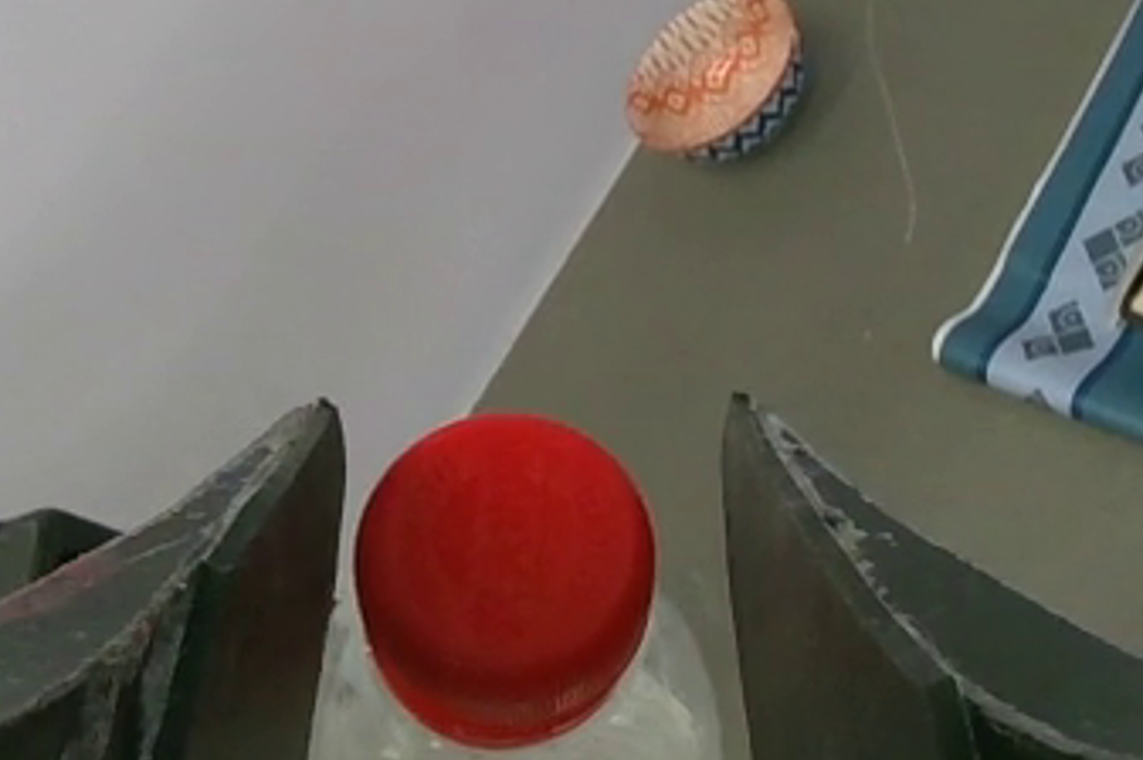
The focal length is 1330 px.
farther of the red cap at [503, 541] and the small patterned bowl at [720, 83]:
small patterned bowl
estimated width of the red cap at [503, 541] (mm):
30
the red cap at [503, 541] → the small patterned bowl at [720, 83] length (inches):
27.4
